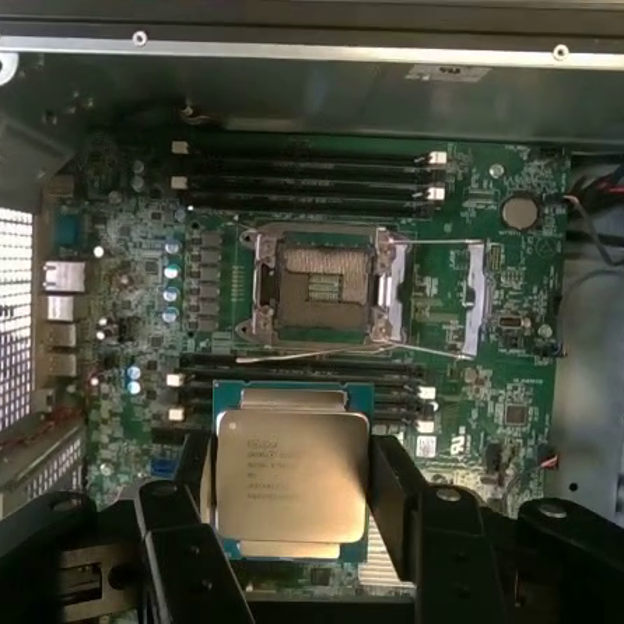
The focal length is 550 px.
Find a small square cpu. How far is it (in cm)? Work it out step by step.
Location: (291, 459)
Endpoints: (290, 557), (293, 384)
Span in the image = √((293 - 290)² + (557 - 384)²) = 173 px
Real span ≈ 4.3 cm
Depth = focal length × real span / span in the image = 550 × 4.3 / 173 = 13.7 cm
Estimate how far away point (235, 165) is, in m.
0.333
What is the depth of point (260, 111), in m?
0.290
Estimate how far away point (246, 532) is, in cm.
13.8
